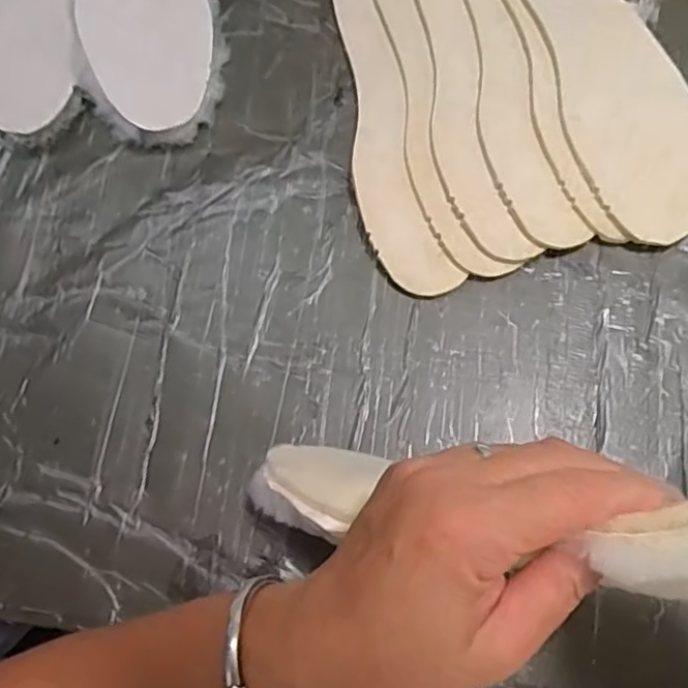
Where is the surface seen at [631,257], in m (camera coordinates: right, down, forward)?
(0.189, -0.056, 0.416)

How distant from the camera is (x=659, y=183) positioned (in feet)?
1.354

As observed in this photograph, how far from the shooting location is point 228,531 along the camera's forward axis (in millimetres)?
390

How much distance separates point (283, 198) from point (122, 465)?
8.25 inches

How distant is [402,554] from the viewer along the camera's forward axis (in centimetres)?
19.6

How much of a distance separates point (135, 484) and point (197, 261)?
156 millimetres

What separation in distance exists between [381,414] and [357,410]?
15 mm

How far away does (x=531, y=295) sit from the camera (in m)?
0.417

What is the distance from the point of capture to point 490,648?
0.644 ft

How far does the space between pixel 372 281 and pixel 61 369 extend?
0.709 feet

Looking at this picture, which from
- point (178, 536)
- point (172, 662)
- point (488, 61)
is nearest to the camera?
point (172, 662)

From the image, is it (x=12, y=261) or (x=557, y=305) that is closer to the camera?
(x=557, y=305)

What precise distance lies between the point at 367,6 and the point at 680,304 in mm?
305

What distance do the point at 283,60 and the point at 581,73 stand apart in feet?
0.696

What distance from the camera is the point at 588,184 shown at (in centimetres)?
41.4

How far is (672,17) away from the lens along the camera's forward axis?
0.460 meters

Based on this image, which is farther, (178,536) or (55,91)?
(55,91)

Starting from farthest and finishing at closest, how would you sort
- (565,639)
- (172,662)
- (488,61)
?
(488,61)
(565,639)
(172,662)

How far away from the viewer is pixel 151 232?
45.6 cm

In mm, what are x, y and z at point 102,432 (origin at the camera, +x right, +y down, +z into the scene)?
(-155, 59, 418)

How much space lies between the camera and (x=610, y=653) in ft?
1.145

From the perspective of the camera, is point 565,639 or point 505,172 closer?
point 565,639

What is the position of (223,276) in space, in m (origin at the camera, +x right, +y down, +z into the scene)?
(-0.081, -0.044, 0.443)
